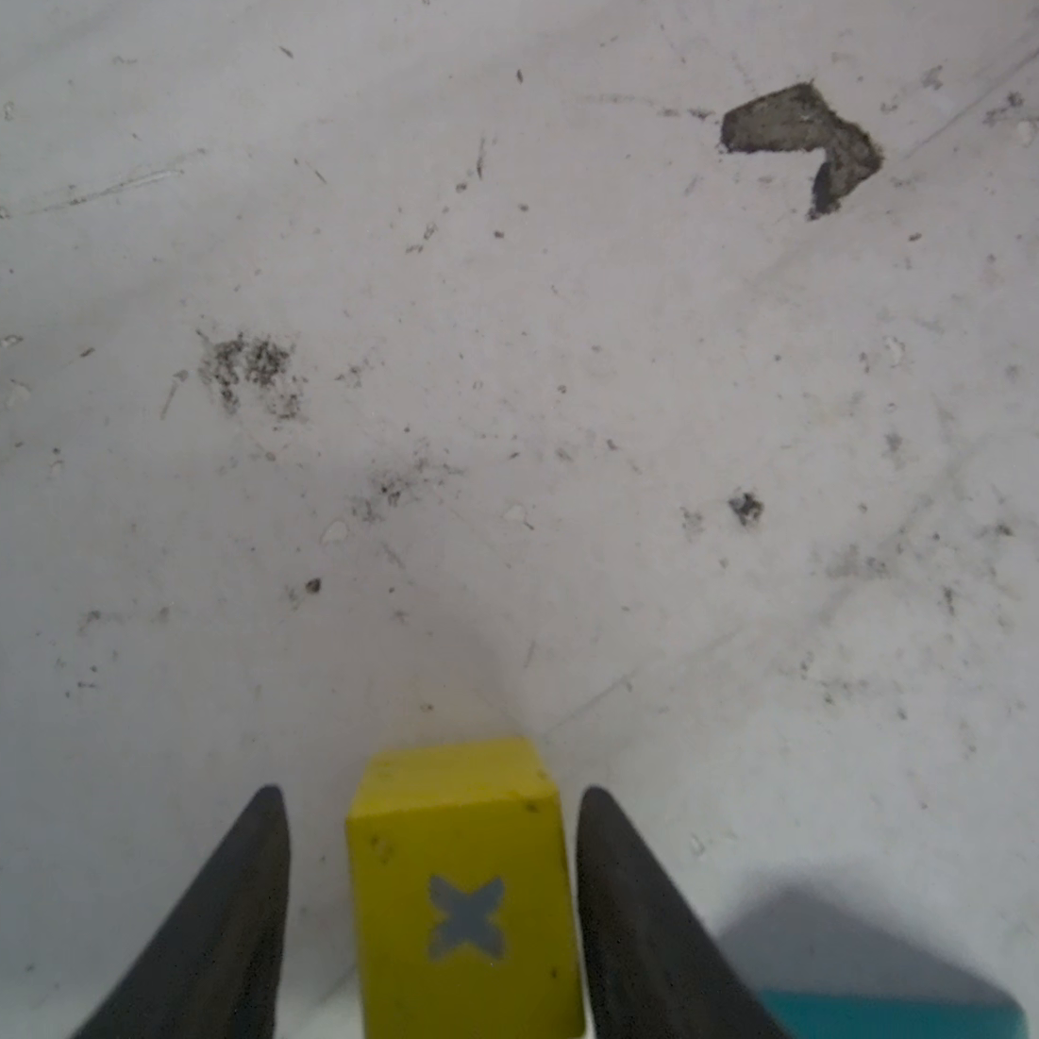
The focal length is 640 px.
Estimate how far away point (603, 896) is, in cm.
7.9
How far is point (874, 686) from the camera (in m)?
0.115
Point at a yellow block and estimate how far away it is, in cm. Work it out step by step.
Position in the image: (457, 840)
Endpoints: (355, 906), (568, 886)
Size in the image = √((568 − 355)² + (906 − 886)²) = 214 px
Actual size ≈ 2.8 cm
Depth = focal length × actual size ÷ size in the image = 640 × 2.8 ÷ 214 = 8.4 cm
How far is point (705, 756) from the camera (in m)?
0.114
